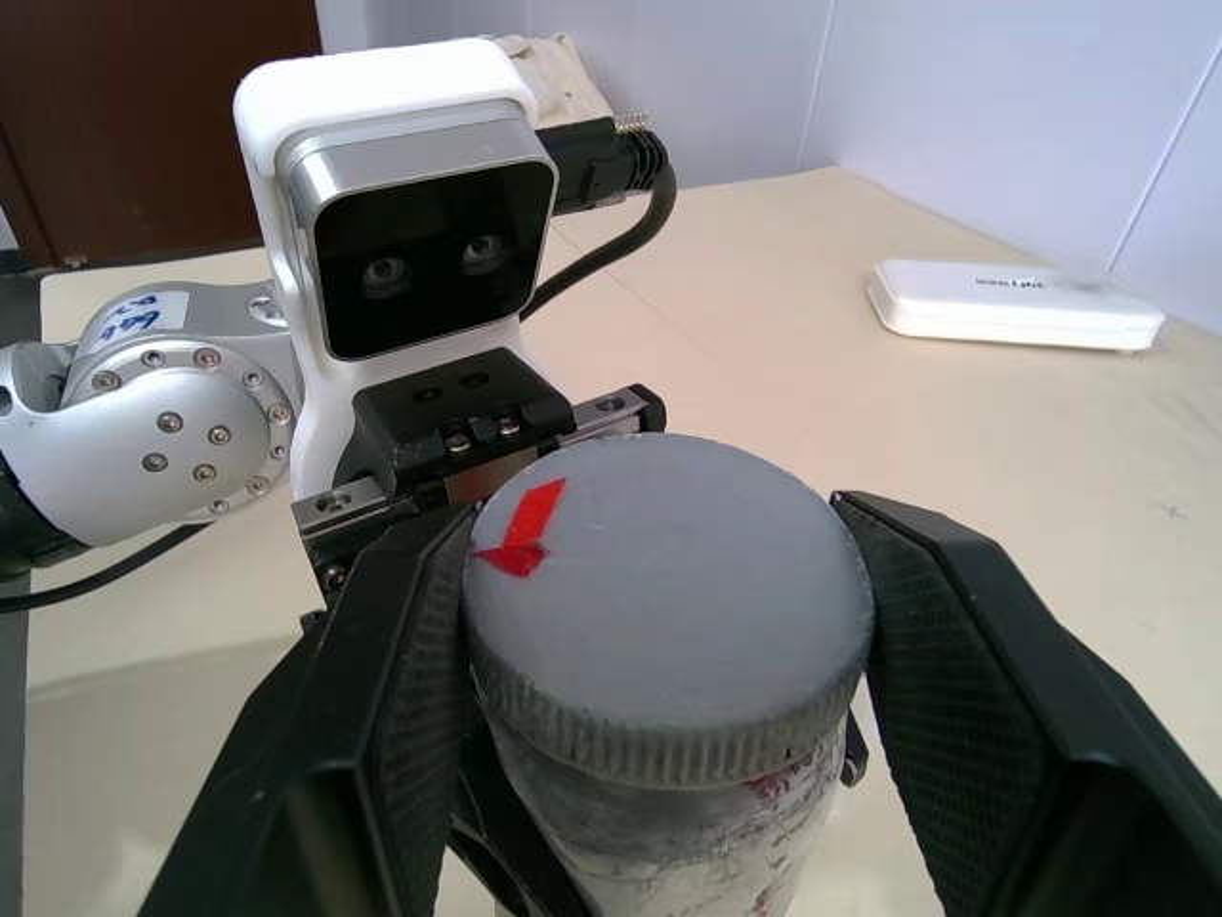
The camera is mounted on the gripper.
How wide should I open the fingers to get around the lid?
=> About 45 mm.
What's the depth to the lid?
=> About 84 mm.
